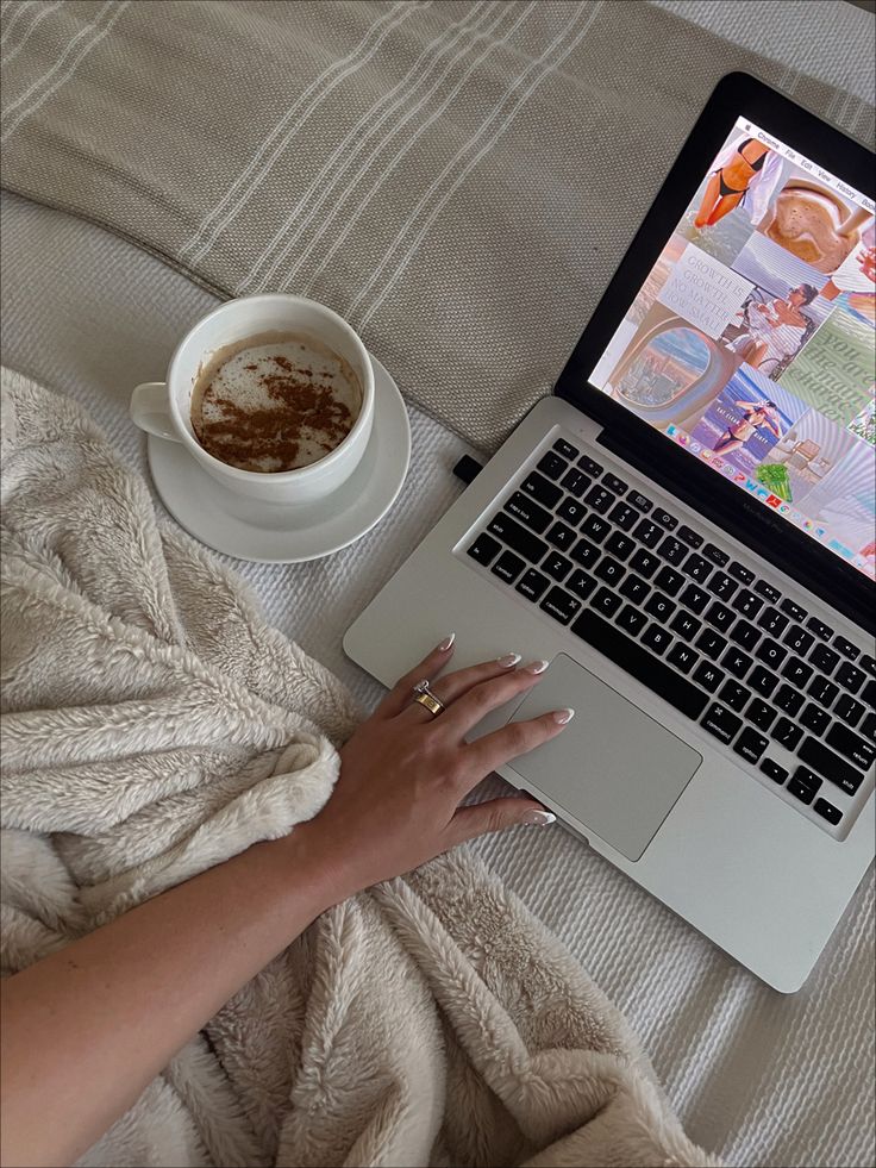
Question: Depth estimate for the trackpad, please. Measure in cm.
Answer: 70.9 centimeters.

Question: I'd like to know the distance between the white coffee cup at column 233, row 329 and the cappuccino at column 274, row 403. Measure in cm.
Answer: 4.6 centimeters.

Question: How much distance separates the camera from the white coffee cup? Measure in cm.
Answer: 69.3 centimeters.

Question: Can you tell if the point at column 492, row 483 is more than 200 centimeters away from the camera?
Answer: No.

